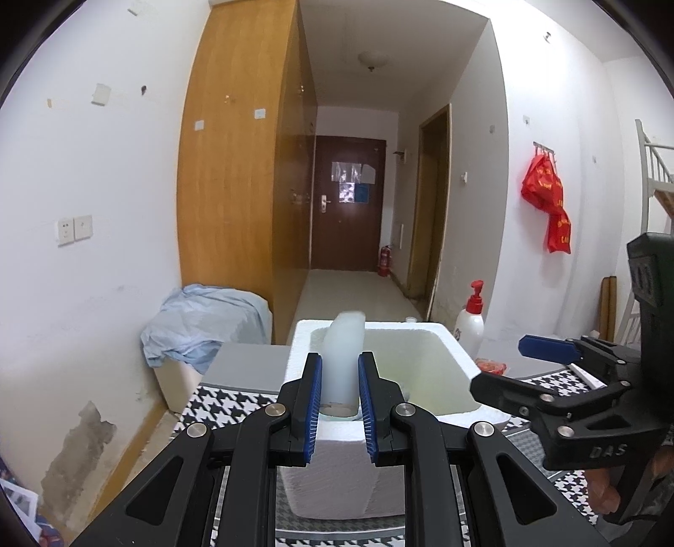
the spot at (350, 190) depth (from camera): 360.5 centimetres
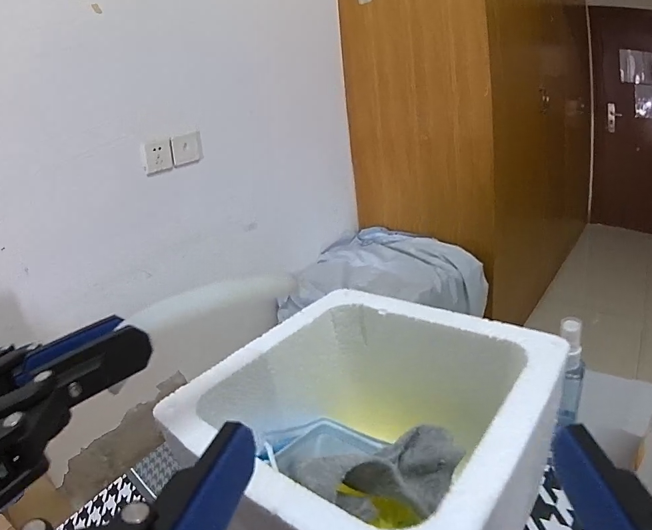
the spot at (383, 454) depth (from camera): 23.5 centimetres
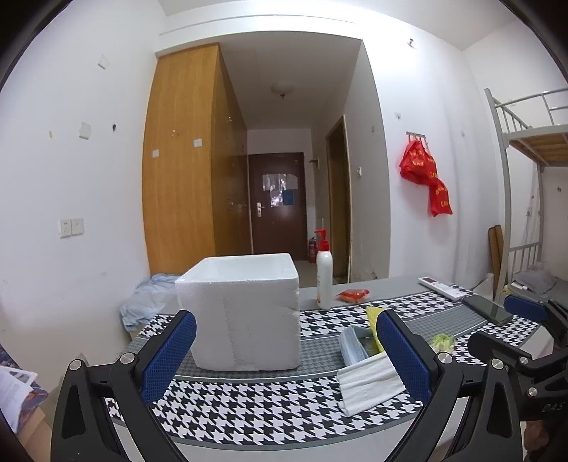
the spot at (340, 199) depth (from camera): 290.2 centimetres
